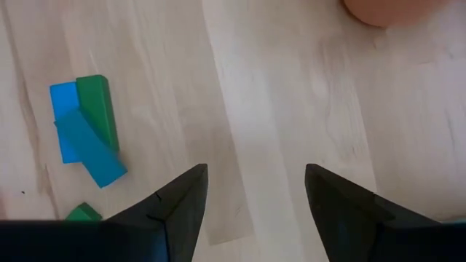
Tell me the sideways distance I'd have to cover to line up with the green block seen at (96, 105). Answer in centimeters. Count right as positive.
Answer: -14.0
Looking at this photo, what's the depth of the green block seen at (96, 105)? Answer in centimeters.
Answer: 21.9
